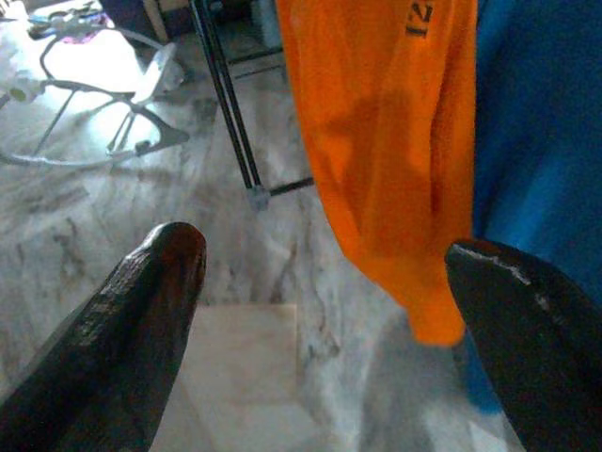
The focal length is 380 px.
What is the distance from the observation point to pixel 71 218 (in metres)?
1.041

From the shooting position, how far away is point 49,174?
3.834ft

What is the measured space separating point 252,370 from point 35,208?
2.673 feet

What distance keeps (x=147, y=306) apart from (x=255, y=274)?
2.675 ft

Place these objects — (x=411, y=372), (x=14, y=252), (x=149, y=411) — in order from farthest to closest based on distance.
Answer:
(x=14, y=252)
(x=411, y=372)
(x=149, y=411)

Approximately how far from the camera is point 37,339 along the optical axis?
0.837 metres

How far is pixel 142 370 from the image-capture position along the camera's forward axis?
6.4 cm

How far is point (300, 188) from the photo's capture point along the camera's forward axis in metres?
1.018

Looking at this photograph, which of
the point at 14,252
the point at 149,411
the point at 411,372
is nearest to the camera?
the point at 149,411

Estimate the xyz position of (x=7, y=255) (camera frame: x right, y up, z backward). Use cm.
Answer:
(-77.0, -7.4, -98.6)

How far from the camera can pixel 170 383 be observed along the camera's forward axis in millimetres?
77

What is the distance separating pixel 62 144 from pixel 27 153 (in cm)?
11.2

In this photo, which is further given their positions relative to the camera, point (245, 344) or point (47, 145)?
point (47, 145)

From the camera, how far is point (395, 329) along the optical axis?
76.3 centimetres

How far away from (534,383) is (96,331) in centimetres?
7.4

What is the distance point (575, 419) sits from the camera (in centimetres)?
5.9

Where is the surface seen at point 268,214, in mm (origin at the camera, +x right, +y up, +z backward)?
(-91, 32, -975)

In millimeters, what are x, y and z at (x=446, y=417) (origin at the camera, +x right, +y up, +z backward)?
(247, -331, -662)

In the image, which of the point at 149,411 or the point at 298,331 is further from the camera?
the point at 298,331

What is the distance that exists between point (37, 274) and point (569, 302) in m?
1.129

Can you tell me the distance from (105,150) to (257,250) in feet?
2.203

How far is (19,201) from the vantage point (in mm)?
1108

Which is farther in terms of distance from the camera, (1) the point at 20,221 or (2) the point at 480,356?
(1) the point at 20,221
